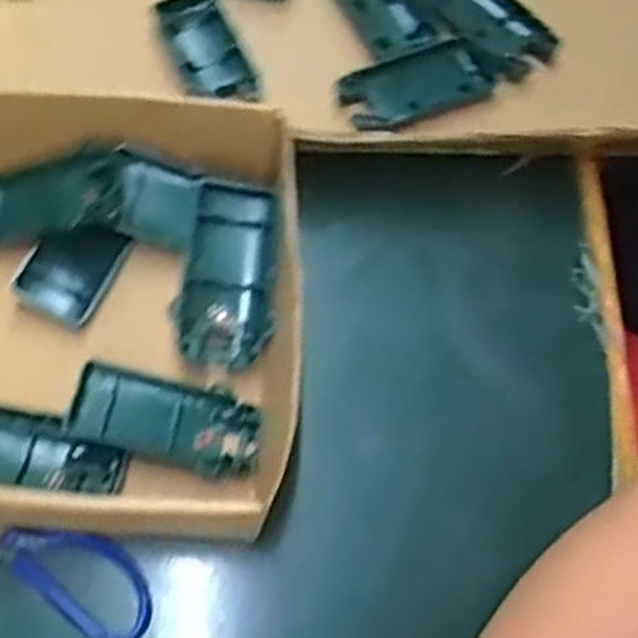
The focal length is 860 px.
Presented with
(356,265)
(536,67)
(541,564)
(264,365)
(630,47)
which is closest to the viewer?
(541,564)

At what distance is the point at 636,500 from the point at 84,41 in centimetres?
40.8

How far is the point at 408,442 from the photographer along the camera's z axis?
445mm

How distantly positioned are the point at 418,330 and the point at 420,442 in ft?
0.21

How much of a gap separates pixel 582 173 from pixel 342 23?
17.3cm

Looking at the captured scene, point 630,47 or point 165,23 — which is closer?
point 165,23

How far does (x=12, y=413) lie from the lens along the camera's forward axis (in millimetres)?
414

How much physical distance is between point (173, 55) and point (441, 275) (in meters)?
0.21

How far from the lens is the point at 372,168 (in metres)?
0.52

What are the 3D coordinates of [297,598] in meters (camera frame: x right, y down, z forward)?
(-0.011, 0.130, 0.405)

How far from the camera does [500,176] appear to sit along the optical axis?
1.735 ft

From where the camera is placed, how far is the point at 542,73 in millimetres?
545

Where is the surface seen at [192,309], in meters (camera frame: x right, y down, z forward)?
(-0.065, -0.005, 0.433)

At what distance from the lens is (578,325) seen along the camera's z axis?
19.09 inches

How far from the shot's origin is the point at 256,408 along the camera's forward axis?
1.430ft

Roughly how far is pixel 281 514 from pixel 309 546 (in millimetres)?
20

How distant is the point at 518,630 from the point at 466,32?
349mm

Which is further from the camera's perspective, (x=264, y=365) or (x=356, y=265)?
(x=356, y=265)

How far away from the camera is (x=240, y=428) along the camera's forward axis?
435 millimetres

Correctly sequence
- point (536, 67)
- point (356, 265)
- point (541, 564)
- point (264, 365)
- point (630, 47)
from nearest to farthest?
1. point (541, 564)
2. point (264, 365)
3. point (356, 265)
4. point (536, 67)
5. point (630, 47)

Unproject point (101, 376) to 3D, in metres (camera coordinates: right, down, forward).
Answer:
(-0.109, 0.029, 0.421)

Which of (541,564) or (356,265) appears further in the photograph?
(356,265)

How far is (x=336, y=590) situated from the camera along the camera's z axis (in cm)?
40.8
